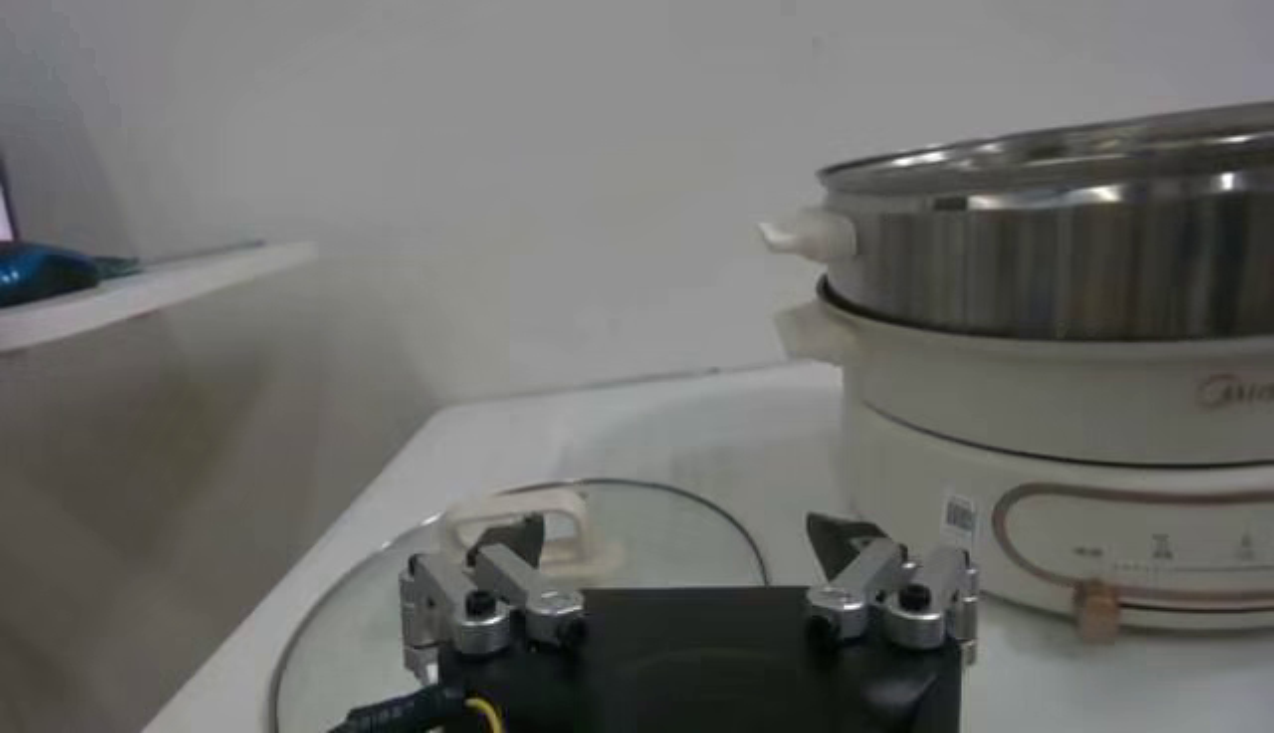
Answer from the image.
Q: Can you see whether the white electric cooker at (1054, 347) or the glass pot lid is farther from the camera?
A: It would be the glass pot lid.
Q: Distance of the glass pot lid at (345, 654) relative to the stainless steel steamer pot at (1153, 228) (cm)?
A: They're about 43.5 cm apart.
